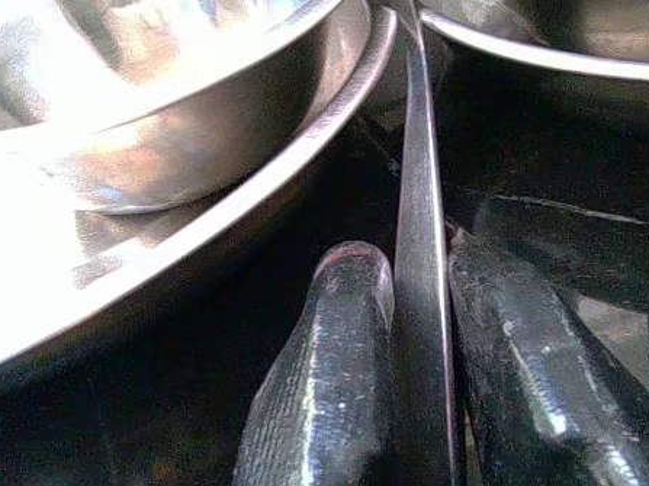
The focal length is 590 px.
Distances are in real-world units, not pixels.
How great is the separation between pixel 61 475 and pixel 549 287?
101 millimetres

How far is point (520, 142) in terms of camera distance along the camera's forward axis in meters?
0.150

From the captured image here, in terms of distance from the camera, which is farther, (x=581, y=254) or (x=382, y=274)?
(x=581, y=254)

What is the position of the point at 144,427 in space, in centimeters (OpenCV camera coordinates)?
(-3.7, 3.7, 12.0)

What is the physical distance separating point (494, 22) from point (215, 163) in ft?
0.287

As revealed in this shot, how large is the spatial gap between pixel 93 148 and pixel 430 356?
0.286 ft

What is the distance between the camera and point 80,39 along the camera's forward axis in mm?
183

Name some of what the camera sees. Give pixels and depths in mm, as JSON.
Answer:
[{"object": "metal utensil", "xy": [420, 174], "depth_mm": 103}]

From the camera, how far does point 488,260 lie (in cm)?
8.2

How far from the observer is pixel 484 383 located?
0.072 m

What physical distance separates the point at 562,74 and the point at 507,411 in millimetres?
77

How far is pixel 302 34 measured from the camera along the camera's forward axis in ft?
0.378

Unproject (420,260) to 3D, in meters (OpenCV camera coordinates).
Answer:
(0.015, 0.003, 0.093)

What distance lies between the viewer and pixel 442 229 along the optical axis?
0.096m

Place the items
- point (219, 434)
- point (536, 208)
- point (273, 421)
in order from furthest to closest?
point (536, 208) > point (219, 434) > point (273, 421)

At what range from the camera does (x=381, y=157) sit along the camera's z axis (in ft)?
0.519

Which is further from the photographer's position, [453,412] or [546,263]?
[546,263]

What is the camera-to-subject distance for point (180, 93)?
109 millimetres
